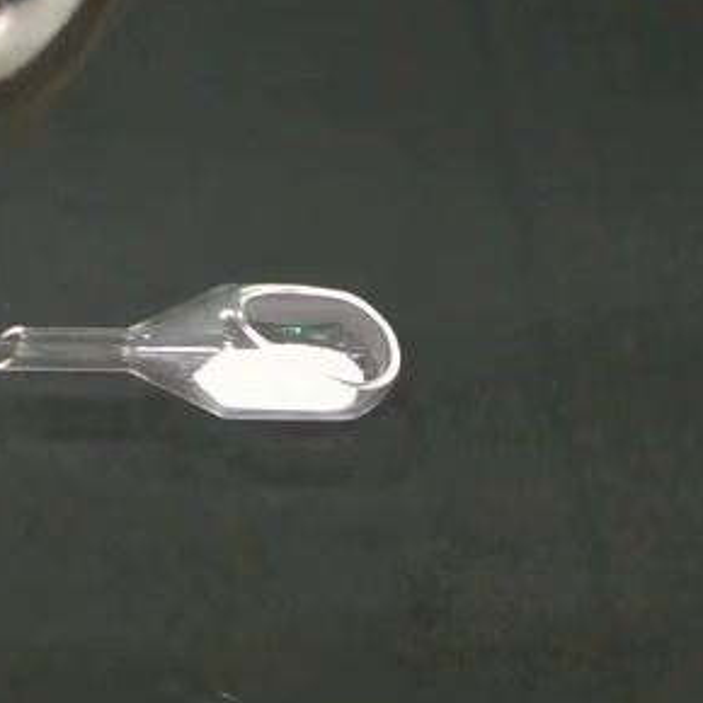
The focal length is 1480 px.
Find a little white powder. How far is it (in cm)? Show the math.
Position in the image: (282, 376)
Edges: (195, 379), (364, 379)
Span in the image = 364 - 195 = 169 px
Actual span ~ 4.6 cm
Depth = focal length * actual span / span in the image = 1480 * 4.6 / 169 = 40.3 cm
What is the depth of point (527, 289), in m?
0.42
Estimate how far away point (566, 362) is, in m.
0.41
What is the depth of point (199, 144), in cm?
44.6
